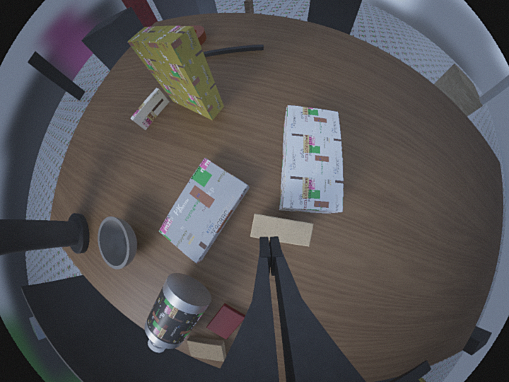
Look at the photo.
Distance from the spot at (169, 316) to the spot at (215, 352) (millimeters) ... 112 mm
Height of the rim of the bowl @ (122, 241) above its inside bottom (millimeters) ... 40 mm
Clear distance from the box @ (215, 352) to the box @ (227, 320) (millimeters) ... 11 mm
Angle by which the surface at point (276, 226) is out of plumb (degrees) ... 90 degrees
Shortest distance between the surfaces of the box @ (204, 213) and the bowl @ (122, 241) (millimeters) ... 46 mm
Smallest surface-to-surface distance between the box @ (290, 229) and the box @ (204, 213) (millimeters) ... 30 mm
